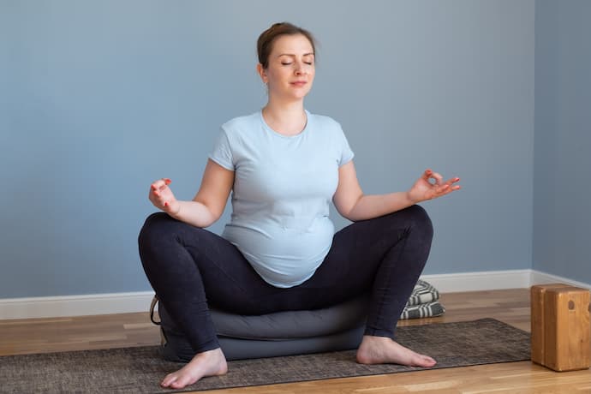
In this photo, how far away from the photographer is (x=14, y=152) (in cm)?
337

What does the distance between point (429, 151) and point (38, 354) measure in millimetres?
2058

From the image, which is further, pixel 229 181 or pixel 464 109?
pixel 464 109

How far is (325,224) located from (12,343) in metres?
1.26

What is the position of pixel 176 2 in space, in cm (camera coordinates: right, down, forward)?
(-52, -85, 351)

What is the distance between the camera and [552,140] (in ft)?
12.8

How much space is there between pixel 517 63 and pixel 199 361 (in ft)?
7.98

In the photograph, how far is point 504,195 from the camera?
403cm

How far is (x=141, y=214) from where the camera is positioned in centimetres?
355

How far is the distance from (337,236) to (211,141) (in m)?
1.14

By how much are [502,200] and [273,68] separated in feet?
6.24

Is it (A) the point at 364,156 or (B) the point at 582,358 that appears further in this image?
(A) the point at 364,156

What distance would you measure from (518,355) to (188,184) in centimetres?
164

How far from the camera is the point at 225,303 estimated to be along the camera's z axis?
100 inches

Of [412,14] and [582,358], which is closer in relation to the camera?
[582,358]

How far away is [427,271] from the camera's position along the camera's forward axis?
12.9 feet

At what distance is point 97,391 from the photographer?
229 centimetres

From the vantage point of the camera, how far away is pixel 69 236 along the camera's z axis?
346cm

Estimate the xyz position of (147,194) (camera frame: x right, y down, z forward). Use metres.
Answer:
(-0.65, -0.01, 3.54)

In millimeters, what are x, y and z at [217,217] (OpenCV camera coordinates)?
(-248, 67, 2568)

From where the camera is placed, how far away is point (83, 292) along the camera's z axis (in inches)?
138
